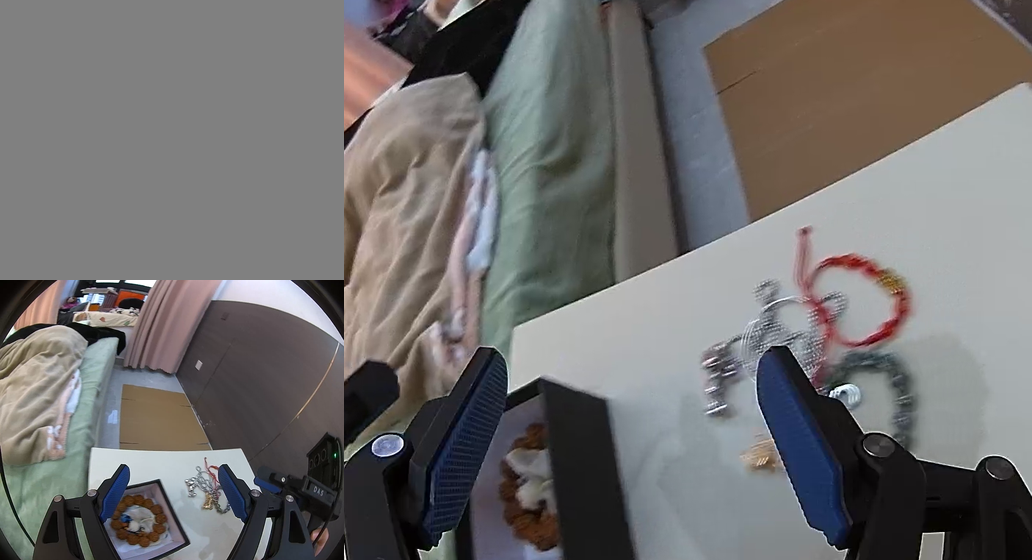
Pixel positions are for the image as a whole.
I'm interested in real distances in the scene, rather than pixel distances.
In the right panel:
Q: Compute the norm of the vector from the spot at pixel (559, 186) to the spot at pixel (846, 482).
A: The 3D distance between the spot at pixel (559, 186) and the spot at pixel (846, 482) comes to 56 centimetres.
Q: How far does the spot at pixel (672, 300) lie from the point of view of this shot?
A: As far as I can tell, the spot at pixel (672, 300) is 30 centimetres from the camera.
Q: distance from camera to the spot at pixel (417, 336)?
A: Along the camera's viewing axis, the spot at pixel (417, 336) is 42 centimetres out.
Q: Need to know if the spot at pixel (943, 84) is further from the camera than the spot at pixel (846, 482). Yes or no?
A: Yes.
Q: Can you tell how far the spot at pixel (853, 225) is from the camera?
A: In camera coordinates, the spot at pixel (853, 225) has a depth of 24 centimetres.
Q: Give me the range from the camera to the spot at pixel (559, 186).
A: Relative to the camera, the spot at pixel (559, 186) sits at a depth of 57 centimetres.
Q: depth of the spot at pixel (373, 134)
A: In this image, the depth of the spot at pixel (373, 134) is roughly 58 centimetres.
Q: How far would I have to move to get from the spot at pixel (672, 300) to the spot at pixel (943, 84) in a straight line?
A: distance from the spot at pixel (672, 300) to the spot at pixel (943, 84) is roughly 74 centimetres
